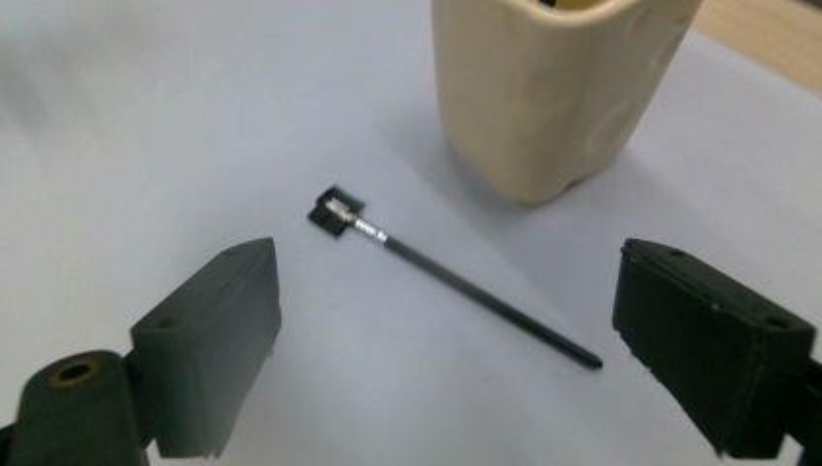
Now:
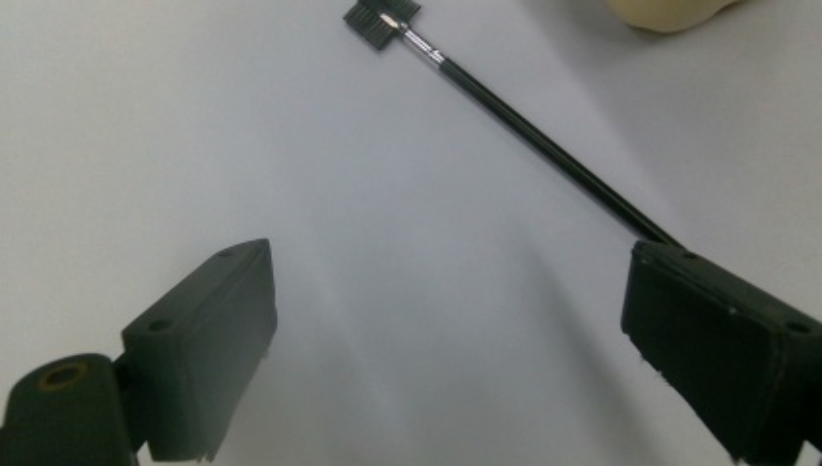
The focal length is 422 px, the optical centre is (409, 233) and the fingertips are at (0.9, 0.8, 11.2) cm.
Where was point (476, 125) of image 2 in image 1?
[418, 283]
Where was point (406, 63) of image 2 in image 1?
[358, 244]
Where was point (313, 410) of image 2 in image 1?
out of view
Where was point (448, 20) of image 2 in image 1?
[387, 210]
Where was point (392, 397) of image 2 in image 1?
out of view
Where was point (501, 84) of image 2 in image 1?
[432, 250]
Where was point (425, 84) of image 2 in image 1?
[374, 258]
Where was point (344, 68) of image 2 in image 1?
[310, 253]
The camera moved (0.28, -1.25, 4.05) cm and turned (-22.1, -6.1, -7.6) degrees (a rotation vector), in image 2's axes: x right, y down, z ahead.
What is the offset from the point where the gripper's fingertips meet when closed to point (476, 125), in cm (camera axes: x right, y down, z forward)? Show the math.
In image 1: (418, 283)
Lens distortion: small
Corrected for the turn = (418, 283) rotated by (22.1, 6.1, 7.6) degrees = (469, 121)
Parallax in x = 469 - 476 = -7 px, too small to triangulate
Depth by eye ≈ 16.3 cm
Right of the camera = (x - centre x) · depth / focal length = (476 - 409) · 16.3 / 422 = 2.6 cm
Down from the camera = (y - centre y) · depth / focal length = (125 - 233) · 16.3 / 422 = -4.2 cm
From the fingertips = (right, down, depth) - fingertips = (2.6, -4.2, 16.3) - (0.9, 0.8, 11.2) = (1.7, -5.0, 5.1) cm
Is that point where the fingertips would close? no
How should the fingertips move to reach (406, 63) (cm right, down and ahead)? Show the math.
In image 1: (358, 244)
Lens distortion: small
Corrected for the turn = (358, 244) rotated by (22.1, 6.1, 7.6) degrees = (412, 71)
Parallax in y = 71 - 63 = 8 px, too small to triangulate
Depth by eye ≈ 17.1 cm
Right of the camera = (x - centre x) · depth / focal length = (406 - 409) · 17.1 / 422 = -0.1 cm
Down from the camera = (y - centre y) · depth / focal length = (63 - 233) · 17.1 / 422 = -6.9 cm
From the fingertips = (right, down, depth) - fingertips = (-0.1, -6.9, 17.1) - (0.9, 0.8, 11.2) = (-1.0, -7.7, 5.9) cm
Is that point where the fingertips would close? no
